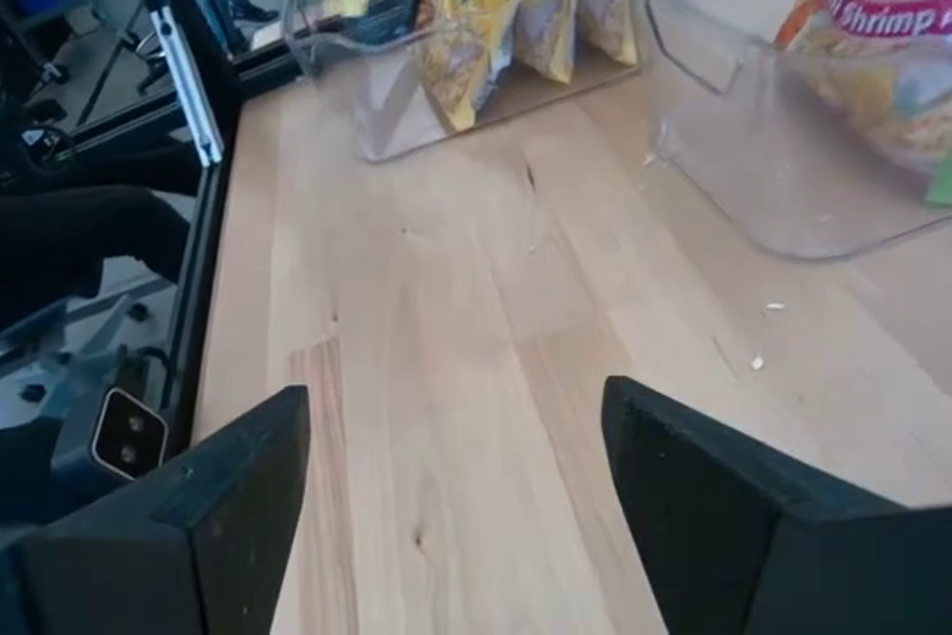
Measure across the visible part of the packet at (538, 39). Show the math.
Real size ≈ 4.2 cm
Edges: (513, 38), (574, 41)
Size in pixels = √((574 − 513)² + (41 − 38)²) = 61 px
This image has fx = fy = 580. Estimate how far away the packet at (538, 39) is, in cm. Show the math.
Depth = focal length × real size / size in pixels = 580 × 4.2 / 61 = 39.9 cm
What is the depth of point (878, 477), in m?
0.193
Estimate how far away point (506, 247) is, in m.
0.327
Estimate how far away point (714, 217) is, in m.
0.289
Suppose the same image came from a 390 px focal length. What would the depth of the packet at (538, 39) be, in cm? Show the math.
Depth = focal length × real size / size in pixels = 390 × 4.2 / 61 = 26.9 cm
